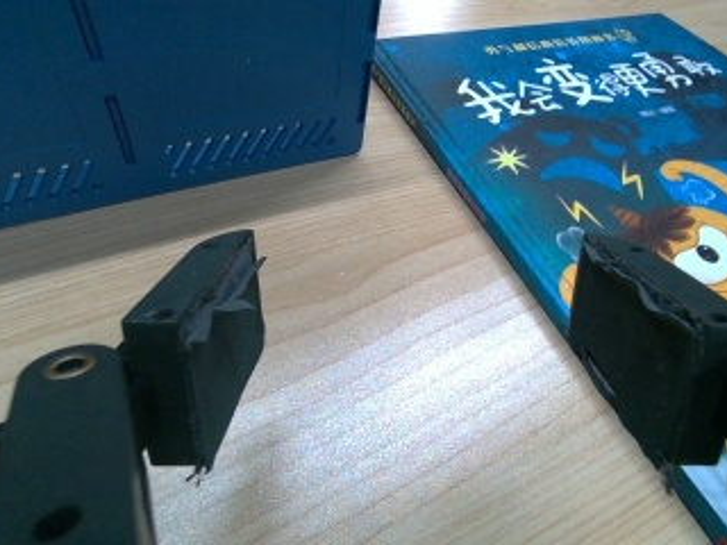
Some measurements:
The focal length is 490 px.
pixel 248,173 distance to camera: 19.6 cm
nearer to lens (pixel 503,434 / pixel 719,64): pixel 503,434
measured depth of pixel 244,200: 18.9 cm
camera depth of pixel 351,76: 18.3 cm
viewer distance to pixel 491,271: 17.8 cm
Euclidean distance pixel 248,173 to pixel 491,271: 10.1 cm
